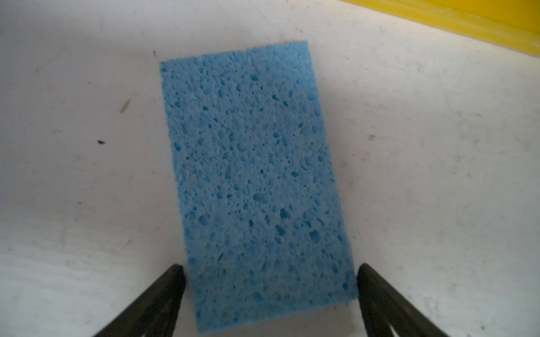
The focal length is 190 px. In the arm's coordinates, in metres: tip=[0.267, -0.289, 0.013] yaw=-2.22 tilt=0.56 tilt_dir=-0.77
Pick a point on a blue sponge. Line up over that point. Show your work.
Blue sponge: at (270, 261)
Going straight down, the gripper lands at: (269, 271)
Gap right in the picture ≈ 0.000 m
Gap up in the picture ≈ 0.008 m
Picture right, in the arm's axes = (cos(yaw), sin(yaw)) = (cos(-2.22), sin(-2.22)) = (-0.605, -0.797)
Picture up, in the arm's axes = (-sin(yaw), cos(yaw)) = (0.797, -0.605)
Move = gap right × picture right + gap up × picture up = 0.000 × (-0.605, -0.797) + 0.008 × (0.797, -0.605) = (0.006, -0.005) m
New position = tip + move = (0.267, -0.289) + (0.006, -0.005) = (0.273, -0.294) m
Length of the move = √(0.006² + (-0.005)²) = 0.008 m
Lined up before moving (within 0.02 m)? 0.008 < 0.02, so yes
